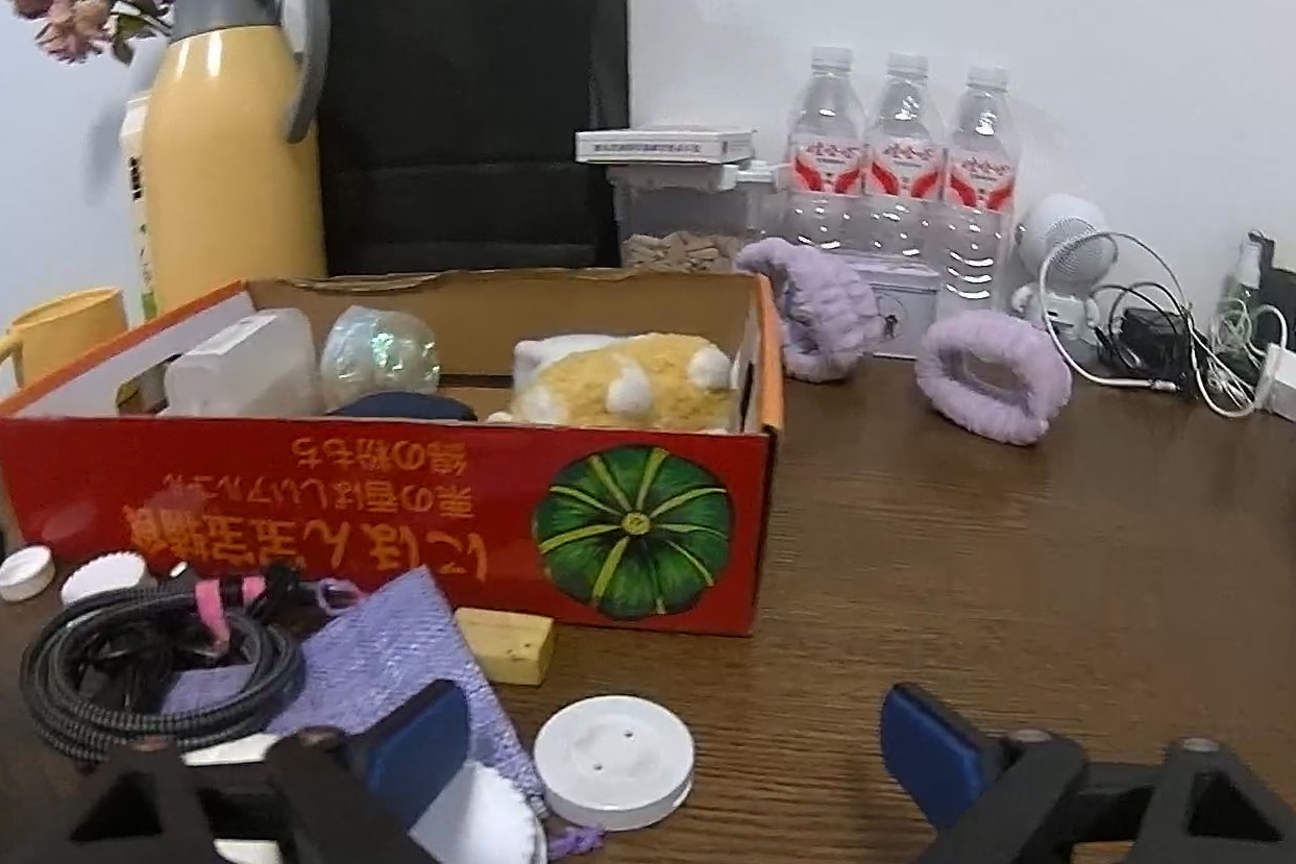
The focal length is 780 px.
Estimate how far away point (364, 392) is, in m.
0.372
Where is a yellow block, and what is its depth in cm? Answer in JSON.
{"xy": [512, 648], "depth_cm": 21.9}
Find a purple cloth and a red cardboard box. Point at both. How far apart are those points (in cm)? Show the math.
Purple cloth: pixel (831, 314), depth ≈ 43.8 cm
Red cardboard box: pixel (576, 526), depth ≈ 22.7 cm
Difference across the image ≈ 16.8 cm
Depth difference = 43.8 − 22.7 = 21.1 cm
Distance = √(difference across the image² + depth difference²) = √(16.8² + 21.1²) = 27.0 cm
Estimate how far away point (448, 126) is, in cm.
52.7
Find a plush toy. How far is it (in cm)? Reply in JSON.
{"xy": [652, 380], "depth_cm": 30.3}
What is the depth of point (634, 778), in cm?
18.1
